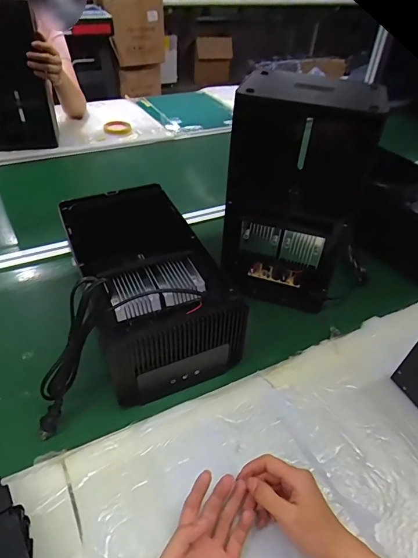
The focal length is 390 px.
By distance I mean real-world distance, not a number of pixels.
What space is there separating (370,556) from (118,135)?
3.877ft

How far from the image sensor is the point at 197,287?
58.2cm

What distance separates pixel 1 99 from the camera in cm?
104.0

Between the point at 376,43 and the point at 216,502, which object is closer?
the point at 216,502

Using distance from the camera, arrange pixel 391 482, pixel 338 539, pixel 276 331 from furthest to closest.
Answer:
pixel 276 331 > pixel 391 482 > pixel 338 539

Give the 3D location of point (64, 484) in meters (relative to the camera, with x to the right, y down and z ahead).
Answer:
(-0.170, 0.241, 0.455)

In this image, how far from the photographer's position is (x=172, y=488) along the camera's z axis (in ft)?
1.508

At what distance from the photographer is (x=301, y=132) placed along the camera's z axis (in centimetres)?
62.4

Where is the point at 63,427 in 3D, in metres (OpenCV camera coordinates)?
(-0.200, 0.204, 0.533)

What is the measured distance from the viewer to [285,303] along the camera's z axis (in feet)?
2.387

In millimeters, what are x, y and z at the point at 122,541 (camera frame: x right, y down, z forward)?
(-94, 284, 420)

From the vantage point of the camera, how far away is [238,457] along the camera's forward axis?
49.1cm

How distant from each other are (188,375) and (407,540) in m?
0.319

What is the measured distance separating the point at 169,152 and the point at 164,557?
0.928m

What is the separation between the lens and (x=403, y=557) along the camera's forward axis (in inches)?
16.72

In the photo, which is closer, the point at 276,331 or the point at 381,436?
the point at 381,436

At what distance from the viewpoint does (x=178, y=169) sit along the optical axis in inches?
42.00

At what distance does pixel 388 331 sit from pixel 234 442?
330 millimetres

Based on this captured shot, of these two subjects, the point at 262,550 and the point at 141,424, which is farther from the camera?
the point at 141,424

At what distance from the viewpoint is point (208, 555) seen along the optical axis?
1.299 ft

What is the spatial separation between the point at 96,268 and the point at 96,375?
203 mm

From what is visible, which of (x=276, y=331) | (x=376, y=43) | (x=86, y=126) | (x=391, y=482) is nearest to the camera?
(x=391, y=482)

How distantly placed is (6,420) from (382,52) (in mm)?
1583
